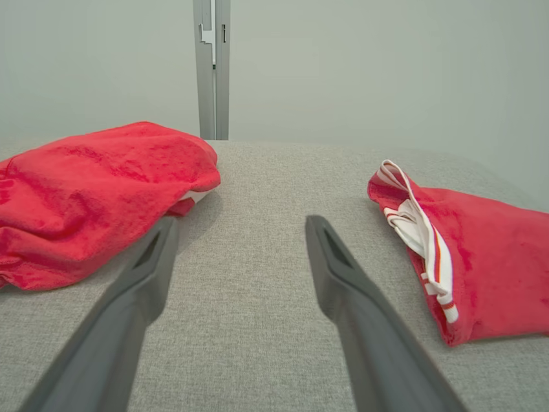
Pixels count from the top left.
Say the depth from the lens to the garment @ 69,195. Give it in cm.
21.8 centimeters.
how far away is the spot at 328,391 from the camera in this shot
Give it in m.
0.192 meters.
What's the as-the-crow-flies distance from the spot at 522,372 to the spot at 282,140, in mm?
616 millimeters.
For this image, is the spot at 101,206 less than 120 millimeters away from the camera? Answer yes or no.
No.
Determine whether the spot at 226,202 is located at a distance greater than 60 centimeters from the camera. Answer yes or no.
No.
